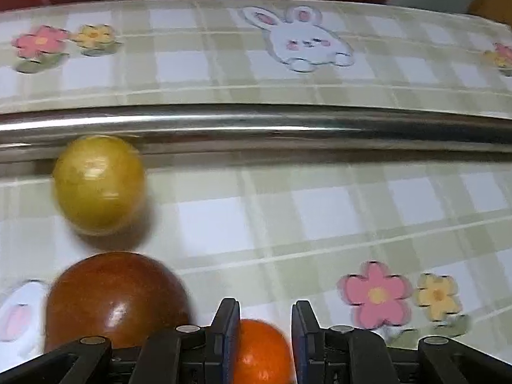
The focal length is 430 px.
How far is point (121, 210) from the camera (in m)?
0.19
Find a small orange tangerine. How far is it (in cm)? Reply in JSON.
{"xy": [264, 363], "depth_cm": 15.0}
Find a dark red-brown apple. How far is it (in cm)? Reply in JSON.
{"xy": [114, 302], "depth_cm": 13.6}
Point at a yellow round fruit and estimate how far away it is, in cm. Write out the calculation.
Position in the image: (99, 183)
Edges: (96, 135), (104, 236)
Size in pixels = √((104 - 96)² + (236 - 135)²) = 101 px
Real size ≈ 4.7 cm
Distance from the camera = focal length × real size / size in pixels = 430 × 4.7 / 101 = 20.0 cm
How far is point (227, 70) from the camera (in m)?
0.29
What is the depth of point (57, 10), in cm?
29.5
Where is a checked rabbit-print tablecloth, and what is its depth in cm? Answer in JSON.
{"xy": [386, 221], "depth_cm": 25.3}
